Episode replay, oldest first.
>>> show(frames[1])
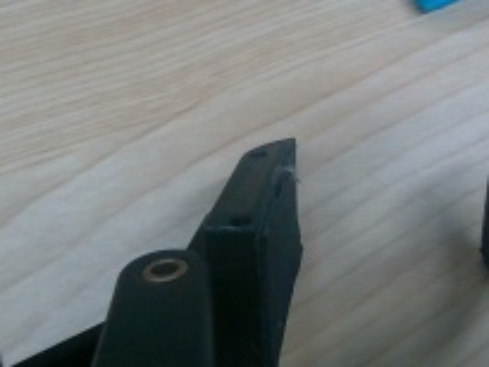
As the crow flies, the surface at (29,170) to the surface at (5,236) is 0.6 in.
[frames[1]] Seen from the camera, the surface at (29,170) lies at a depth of 4.9 in.
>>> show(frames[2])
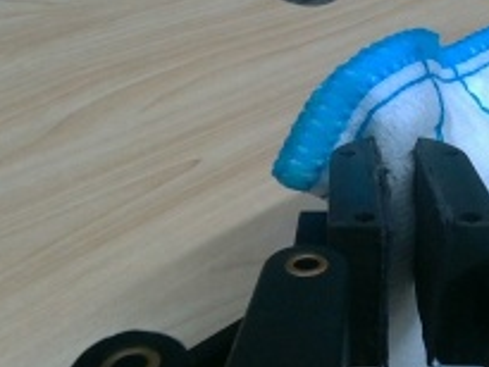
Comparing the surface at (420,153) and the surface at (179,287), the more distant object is the surface at (179,287).
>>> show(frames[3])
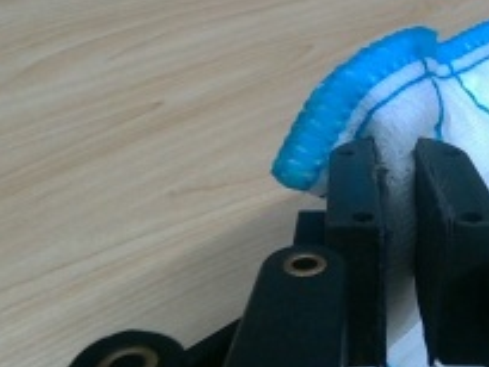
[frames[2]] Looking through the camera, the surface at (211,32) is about 13.0 in away.
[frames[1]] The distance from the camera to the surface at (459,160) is 4.5 in.
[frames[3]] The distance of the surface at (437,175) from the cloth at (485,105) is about 2.6 in.
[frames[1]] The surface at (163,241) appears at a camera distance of 4.5 in.
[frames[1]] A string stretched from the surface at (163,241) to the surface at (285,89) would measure 1.8 in.
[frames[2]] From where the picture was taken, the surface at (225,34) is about 12.9 in away.
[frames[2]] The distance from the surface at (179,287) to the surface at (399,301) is 5.4 in.
